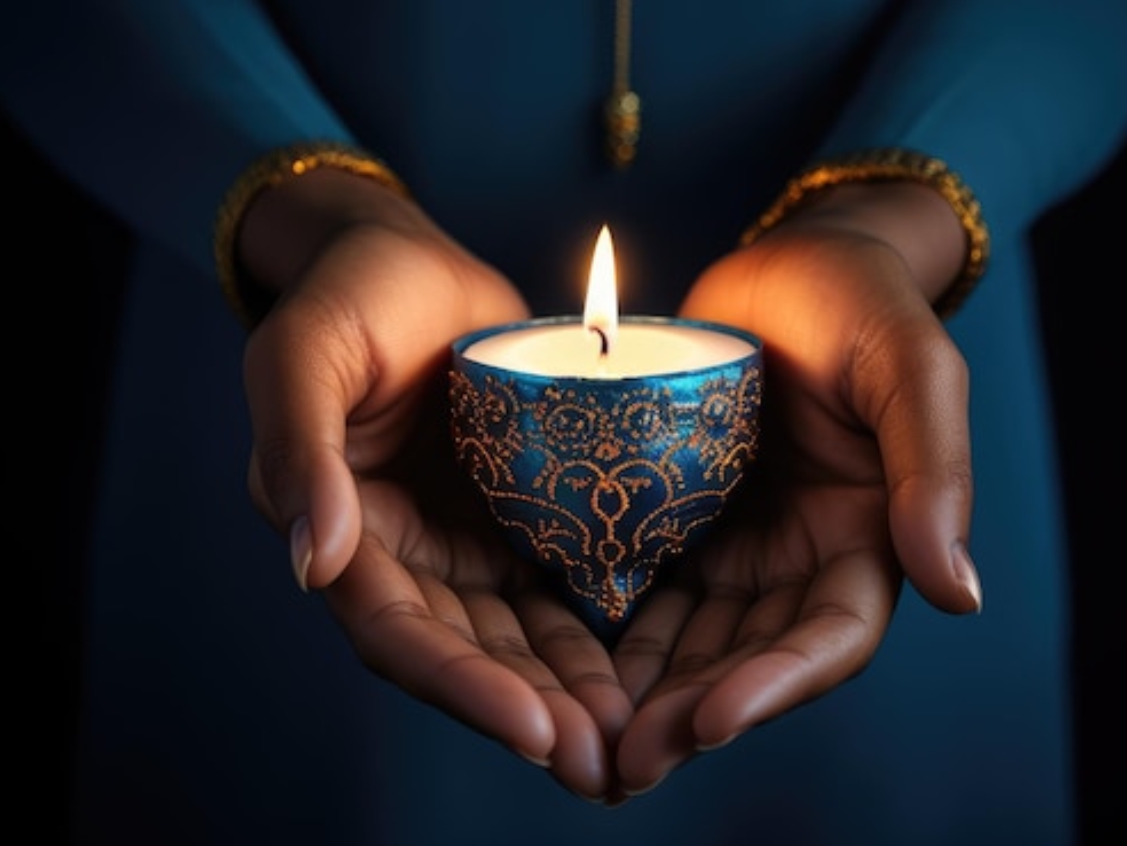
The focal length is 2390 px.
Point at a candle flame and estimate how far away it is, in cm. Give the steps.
Location: (603, 294)
Edge pixels: (601, 354), (603, 225)
Apparent size = sqrt((603 - 601)^2 + (354 - 225)^2) = 129 px
Real size: about 2.9 cm
Distance from the camera = focal length * real size / apparent size = 2390 * 2.9 / 129 = 53.7 cm
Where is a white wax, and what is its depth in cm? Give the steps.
Location: (621, 354)
Edge pixels: (463, 351), (754, 347)
Apparent size = sqrt((754 - 463)^2 + (351 - 347)^2) = 291 px
Real size: about 6.7 cm
Distance from the camera = focal length * real size / apparent size = 2390 * 6.7 / 291 = 55.0 cm
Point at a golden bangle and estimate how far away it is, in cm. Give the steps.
Location: (894, 173)
Edge pixels: (793, 177), (990, 237)
Apparent size = sqrt((990 - 793)^2 + (237 - 177)^2) = 206 px
Real size: about 5.2 cm
Distance from the camera = focal length * real size / apparent size = 2390 * 5.2 / 206 = 60.3 cm
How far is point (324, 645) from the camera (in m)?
0.618
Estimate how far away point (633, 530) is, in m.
0.518
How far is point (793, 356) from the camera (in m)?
0.546
